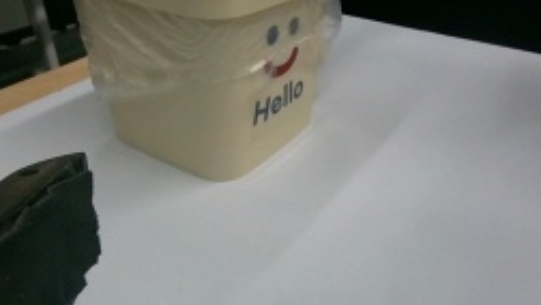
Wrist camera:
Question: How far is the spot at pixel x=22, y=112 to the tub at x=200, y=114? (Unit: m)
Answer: 0.229 m

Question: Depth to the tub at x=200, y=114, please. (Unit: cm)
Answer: 33.5 cm

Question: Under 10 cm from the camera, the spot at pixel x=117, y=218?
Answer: no

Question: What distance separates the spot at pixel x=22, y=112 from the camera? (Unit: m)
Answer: 0.458 m

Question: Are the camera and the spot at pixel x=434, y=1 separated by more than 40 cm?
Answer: yes

